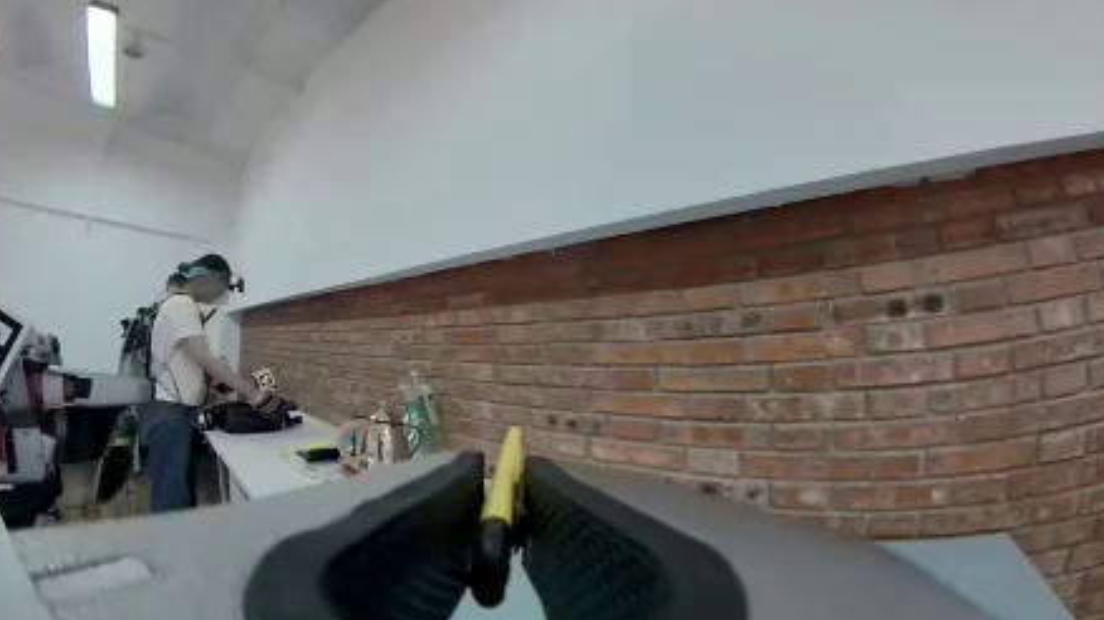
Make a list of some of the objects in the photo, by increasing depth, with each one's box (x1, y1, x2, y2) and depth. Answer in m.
clear plastic bottle: [401, 370, 439, 454], 1.192 m
black bag: [197, 396, 302, 433], 1.527 m

